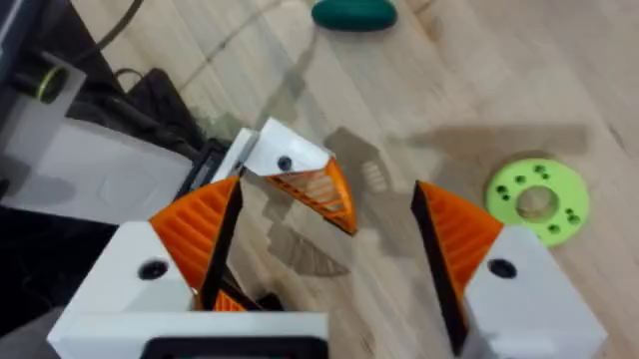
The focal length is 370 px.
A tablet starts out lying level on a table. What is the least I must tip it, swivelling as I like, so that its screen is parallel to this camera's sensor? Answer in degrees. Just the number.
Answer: 20
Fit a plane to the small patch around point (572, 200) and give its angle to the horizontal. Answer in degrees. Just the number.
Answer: 2
